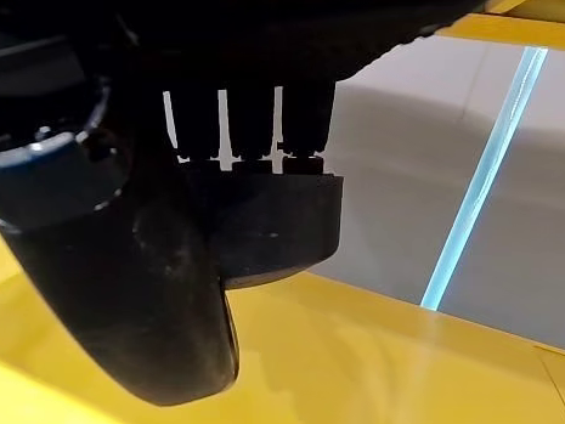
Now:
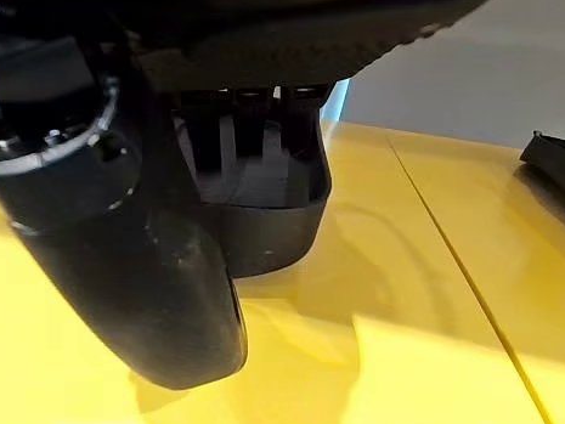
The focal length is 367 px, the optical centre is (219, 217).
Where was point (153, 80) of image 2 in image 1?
on the gripper
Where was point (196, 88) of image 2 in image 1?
on the gripper
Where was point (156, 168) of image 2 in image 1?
on the gripper
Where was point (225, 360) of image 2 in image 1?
on the gripper
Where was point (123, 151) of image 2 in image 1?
on the gripper
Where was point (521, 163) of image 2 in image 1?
out of view
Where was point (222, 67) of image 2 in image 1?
on the gripper
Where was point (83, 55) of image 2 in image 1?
on the gripper
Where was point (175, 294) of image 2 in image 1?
on the gripper
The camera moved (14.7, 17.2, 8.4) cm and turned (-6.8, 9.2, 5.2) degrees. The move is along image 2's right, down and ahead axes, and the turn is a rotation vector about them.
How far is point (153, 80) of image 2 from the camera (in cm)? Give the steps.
In image 1: it moves with the camera, so can't triangulate
Depth by eye ≈ 6.5 cm
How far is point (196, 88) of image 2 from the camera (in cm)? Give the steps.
In image 1: it moves with the camera, so can't triangulate
Depth by eye ≈ 7.1 cm
